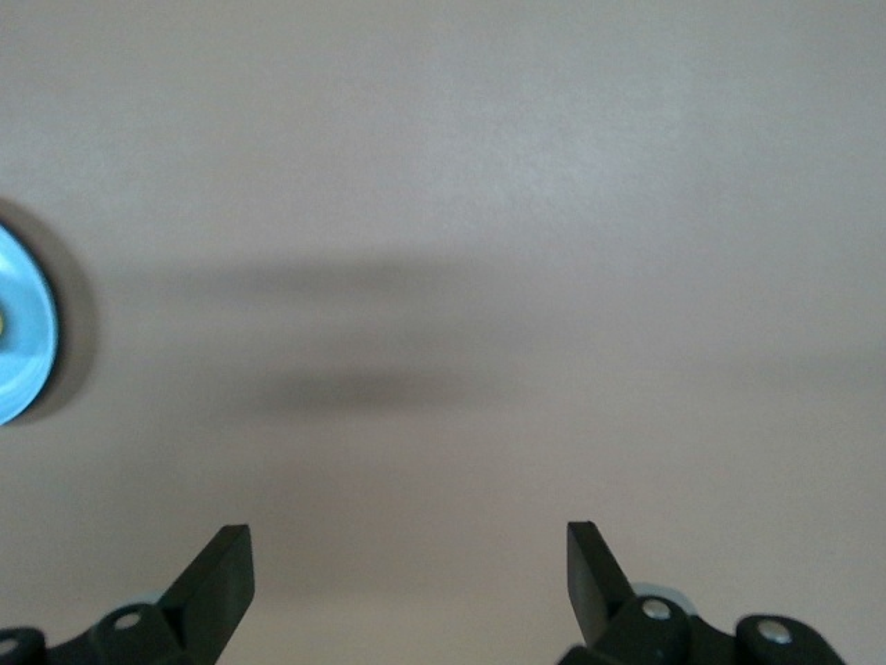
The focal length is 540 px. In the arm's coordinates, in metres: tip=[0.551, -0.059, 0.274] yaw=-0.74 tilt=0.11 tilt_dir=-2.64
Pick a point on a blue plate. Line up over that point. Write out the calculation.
Blue plate: pixel (29, 333)
Spot straight below the gripper: (441, 333)
Error right in the image ~ -0.339 m
Error up in the image ~ 0.005 m
Image right, in the arm's axes = (cos(yaw), sin(yaw)) = (cos(-0.74), sin(-0.74)) = (0.738, -0.674)
Image up, in the arm's axes = (-sin(yaw), cos(yaw)) = (0.674, 0.738)
Move = error right * image right + error up * image up = -0.339 * (0.738, -0.674) + 0.005 * (0.674, 0.738) = (-0.247, 0.232) m
New position = tip + move = (0.551, -0.059) + (-0.247, 0.232) = (0.304, 0.173) m
Length of the move = sqrt((-0.247)**2 + 0.232**2) = 0.339 m
Lined up before the move (within 0.02 m)? 0.339 >= 0.02, so no
